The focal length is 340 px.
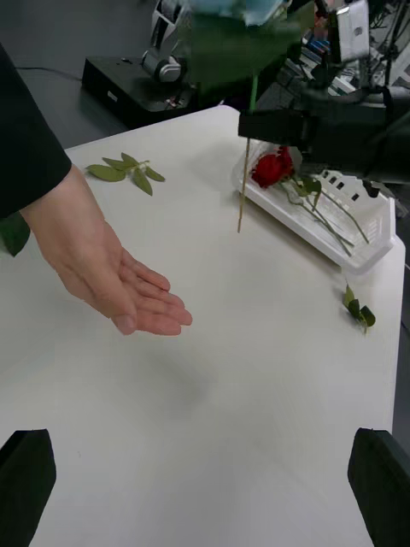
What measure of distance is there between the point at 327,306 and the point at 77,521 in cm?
52.9

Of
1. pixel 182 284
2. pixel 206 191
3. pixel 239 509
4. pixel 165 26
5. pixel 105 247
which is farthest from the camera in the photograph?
pixel 165 26

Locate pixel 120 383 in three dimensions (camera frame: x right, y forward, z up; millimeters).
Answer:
(-95, 386, -127)

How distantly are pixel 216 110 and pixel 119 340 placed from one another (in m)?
0.846

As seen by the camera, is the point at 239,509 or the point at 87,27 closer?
the point at 239,509

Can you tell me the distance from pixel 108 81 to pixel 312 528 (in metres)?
2.395

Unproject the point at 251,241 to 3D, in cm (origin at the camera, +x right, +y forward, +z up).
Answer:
(9.7, 67.4, 6.5)

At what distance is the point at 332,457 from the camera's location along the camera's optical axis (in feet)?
1.471

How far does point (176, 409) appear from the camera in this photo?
0.395 m

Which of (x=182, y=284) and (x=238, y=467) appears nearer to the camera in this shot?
(x=238, y=467)

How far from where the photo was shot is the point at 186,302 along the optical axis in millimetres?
504

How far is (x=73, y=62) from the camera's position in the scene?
7.878 ft

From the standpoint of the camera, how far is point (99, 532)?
11.65 inches

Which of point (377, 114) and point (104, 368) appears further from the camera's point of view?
point (104, 368)

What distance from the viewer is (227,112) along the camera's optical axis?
3.444 feet

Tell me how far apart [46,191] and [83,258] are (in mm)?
56

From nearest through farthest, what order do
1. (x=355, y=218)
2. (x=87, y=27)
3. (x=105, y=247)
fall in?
(x=105, y=247)
(x=355, y=218)
(x=87, y=27)

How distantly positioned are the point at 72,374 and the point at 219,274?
28.9 cm

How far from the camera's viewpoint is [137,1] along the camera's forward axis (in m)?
3.927

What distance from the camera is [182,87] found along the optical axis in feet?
8.092

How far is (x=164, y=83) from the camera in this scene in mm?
2347

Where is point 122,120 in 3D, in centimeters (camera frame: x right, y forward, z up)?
(-52.6, 217.6, 100.4)

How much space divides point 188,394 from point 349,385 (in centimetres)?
29.3
